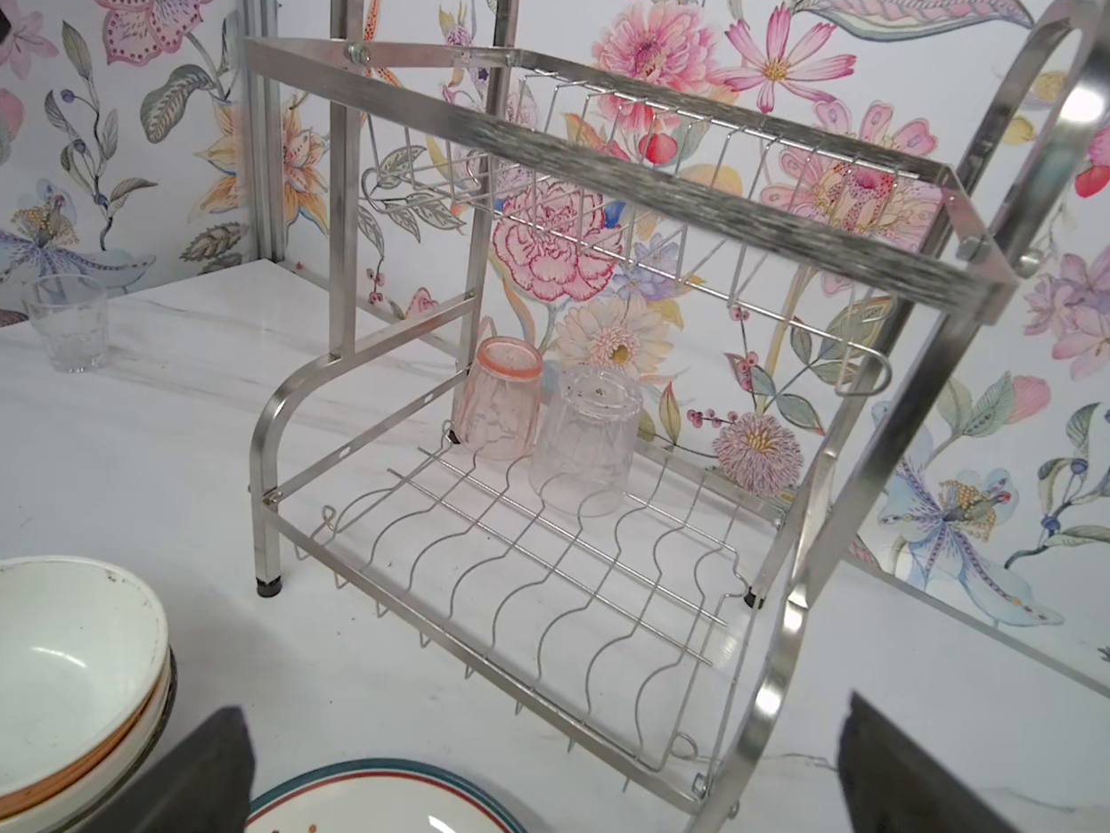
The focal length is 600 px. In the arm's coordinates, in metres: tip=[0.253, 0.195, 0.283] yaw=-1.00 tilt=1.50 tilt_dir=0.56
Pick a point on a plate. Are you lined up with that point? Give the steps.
Plate: at (355, 816)
Spot straight below the gripper: below the image
Offset right in the image ~ -0.045 m
Offset up in the image ~ 0.105 m
Image right, in the arm's axes = (cos(yaw), sin(yaw)) = (cos(-1.00), sin(-1.00)) = (0.540, -0.841)
Image up, in the arm's axes = (-sin(yaw), cos(yaw)) = (0.841, 0.540)
Move = offset right * image right + offset up * image up = -0.045 * (0.540, -0.841) + 0.105 * (0.841, 0.540) = (0.064, 0.095) m
New position = tip + move = (0.253, 0.195) + (0.064, 0.095) = (0.317, 0.290) m
Distance to move = sqrt(0.064**2 + 0.095**2) = 0.115 m
Lined up (within 0.02 m)? 0.115 >= 0.02, so no
